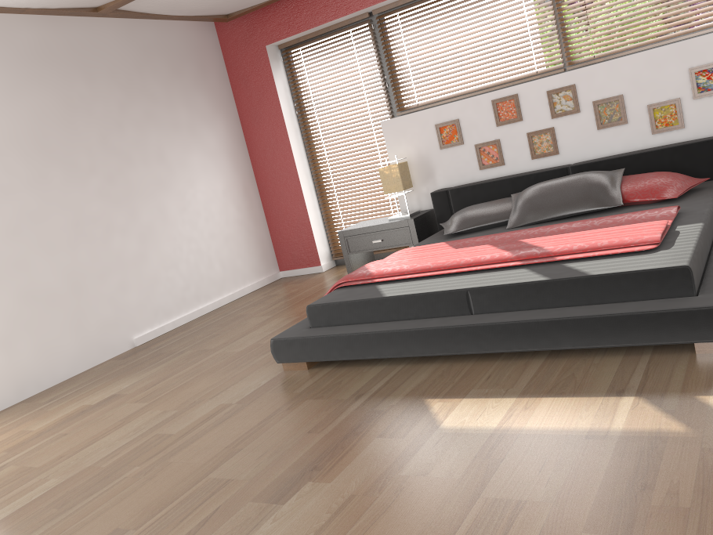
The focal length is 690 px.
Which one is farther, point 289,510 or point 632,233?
point 632,233

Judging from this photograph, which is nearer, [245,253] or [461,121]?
[461,121]

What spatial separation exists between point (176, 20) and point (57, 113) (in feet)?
5.31

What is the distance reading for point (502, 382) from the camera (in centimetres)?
280

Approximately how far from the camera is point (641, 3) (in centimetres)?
486

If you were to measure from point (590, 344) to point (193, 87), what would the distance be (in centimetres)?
443

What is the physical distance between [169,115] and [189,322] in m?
1.73

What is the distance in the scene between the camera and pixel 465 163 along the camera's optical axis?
17.8ft

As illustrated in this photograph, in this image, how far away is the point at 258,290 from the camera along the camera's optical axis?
637cm

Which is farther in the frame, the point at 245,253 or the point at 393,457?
the point at 245,253

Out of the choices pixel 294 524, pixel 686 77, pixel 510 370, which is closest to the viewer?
pixel 294 524

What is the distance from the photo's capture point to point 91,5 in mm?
4633

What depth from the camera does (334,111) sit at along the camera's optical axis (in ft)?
20.3

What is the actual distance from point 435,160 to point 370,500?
3.82 metres

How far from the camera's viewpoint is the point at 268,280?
6579 millimetres

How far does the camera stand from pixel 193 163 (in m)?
5.95

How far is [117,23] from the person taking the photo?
5415 mm

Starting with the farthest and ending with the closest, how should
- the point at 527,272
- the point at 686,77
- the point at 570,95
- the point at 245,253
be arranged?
the point at 245,253, the point at 570,95, the point at 686,77, the point at 527,272

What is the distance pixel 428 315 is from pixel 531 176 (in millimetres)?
2139

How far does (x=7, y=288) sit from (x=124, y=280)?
923 millimetres

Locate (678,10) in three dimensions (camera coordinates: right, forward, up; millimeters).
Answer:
(2161, 4727, 1728)

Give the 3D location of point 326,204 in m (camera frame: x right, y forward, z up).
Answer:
(-0.28, 6.52, 0.60)

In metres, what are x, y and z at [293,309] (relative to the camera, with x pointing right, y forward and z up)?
(-0.47, 5.18, -0.31)
